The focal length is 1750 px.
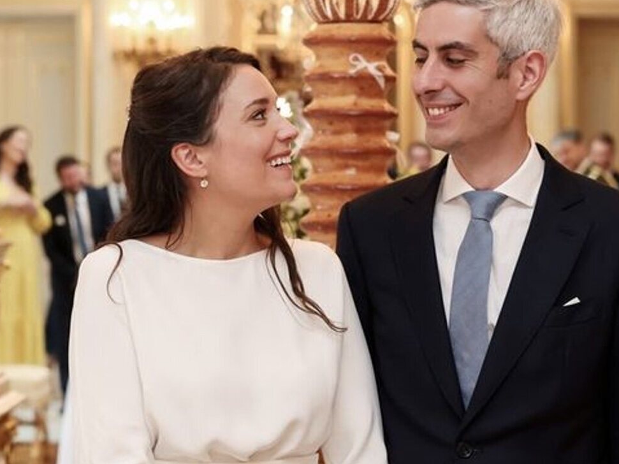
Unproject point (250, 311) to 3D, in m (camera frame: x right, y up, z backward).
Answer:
(-0.08, -0.11, -2.46)

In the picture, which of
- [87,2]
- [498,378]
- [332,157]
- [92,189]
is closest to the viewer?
[498,378]

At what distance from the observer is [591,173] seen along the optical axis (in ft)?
27.9

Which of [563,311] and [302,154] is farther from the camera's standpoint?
[302,154]

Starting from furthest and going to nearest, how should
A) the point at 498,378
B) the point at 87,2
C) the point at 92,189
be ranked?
the point at 87,2 > the point at 92,189 > the point at 498,378

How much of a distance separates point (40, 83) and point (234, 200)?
10749mm

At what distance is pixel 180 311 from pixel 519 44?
60cm

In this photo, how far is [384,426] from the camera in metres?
2.51

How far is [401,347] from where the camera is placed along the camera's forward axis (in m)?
2.47

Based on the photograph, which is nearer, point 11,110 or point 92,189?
point 92,189

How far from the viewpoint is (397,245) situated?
252cm

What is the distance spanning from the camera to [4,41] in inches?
507

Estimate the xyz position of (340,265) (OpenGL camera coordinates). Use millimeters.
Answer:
(44, -48, -2512)

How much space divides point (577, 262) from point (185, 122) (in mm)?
582

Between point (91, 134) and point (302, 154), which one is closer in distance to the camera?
point (302, 154)

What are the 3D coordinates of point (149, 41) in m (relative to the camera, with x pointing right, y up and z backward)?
(-1.10, 1.31, -12.07)

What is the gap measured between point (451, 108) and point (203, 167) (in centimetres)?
36

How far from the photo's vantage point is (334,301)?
97.5 inches

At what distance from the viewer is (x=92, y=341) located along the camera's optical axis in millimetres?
2398

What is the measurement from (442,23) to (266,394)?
0.57m

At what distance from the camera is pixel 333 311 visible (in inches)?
97.3

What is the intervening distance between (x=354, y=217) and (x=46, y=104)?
34.9 ft

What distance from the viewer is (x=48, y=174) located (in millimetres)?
13086
